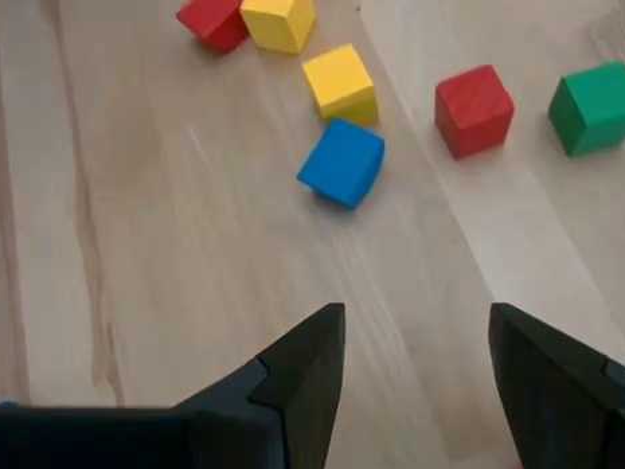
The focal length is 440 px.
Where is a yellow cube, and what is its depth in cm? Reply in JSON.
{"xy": [340, 82], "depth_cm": 22.0}
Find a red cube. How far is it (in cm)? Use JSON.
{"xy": [473, 109], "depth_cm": 20.5}
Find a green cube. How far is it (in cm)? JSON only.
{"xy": [600, 109], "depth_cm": 19.9}
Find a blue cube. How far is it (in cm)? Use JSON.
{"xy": [342, 160], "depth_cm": 21.6}
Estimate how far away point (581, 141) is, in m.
0.211
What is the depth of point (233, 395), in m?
0.061
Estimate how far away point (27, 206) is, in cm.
25.5
